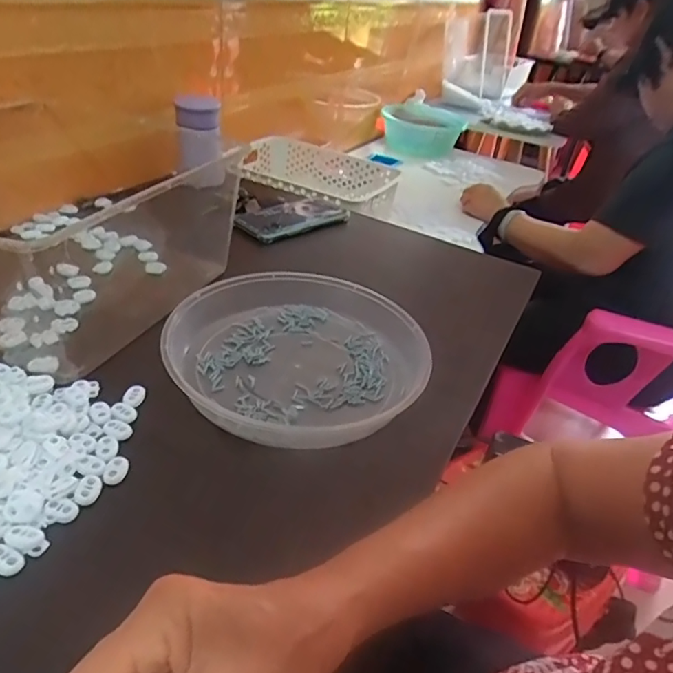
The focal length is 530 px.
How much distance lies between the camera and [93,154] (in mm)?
775

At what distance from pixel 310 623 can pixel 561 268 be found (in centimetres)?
93.9

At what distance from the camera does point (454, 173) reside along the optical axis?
142.3 centimetres

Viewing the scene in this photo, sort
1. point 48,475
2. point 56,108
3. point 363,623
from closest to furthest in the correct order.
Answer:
point 363,623 → point 48,475 → point 56,108

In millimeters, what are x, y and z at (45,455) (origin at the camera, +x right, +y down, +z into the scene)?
(-205, 83, 374)

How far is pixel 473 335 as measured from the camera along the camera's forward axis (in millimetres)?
832

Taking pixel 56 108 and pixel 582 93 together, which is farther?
pixel 582 93

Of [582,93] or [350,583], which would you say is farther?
[582,93]

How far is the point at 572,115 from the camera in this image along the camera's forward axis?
169.3 centimetres

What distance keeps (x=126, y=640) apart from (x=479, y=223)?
1.106 meters

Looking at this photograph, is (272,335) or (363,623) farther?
(272,335)

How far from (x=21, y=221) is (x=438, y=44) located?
75.22 inches

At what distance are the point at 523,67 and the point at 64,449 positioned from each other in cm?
266.0

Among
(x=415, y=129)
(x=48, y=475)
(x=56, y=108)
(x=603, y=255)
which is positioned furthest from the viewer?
(x=415, y=129)

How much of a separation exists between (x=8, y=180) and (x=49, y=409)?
1.287ft

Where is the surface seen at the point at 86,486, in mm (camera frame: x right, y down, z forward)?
(-171, 103, 364)

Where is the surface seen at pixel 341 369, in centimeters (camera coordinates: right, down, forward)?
(0.5, 3.1, 50.4)

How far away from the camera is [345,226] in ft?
2.655

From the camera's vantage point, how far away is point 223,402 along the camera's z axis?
1.500 ft

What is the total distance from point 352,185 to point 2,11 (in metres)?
0.668

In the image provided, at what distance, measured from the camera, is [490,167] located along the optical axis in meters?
1.439

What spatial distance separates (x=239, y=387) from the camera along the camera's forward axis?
474 millimetres

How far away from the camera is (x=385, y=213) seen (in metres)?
1.109
